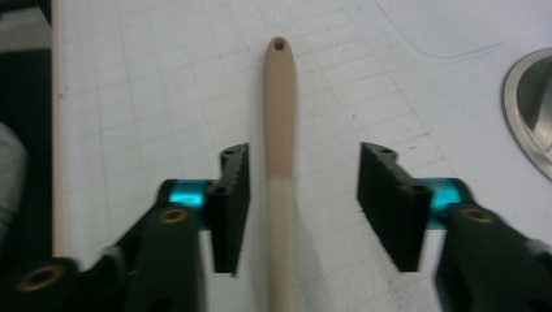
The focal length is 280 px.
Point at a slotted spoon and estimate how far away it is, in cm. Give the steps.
Location: (280, 148)
Endpoints: (266, 174), (294, 174)
Apparent size = 294 - 266 = 28 px
True size ≈ 1.7 cm
Distance = focal length · true size / apparent size = 280 · 1.7 / 28 = 17.0 cm
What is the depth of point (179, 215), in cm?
6.8
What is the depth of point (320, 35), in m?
0.23
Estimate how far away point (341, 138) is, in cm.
19.1
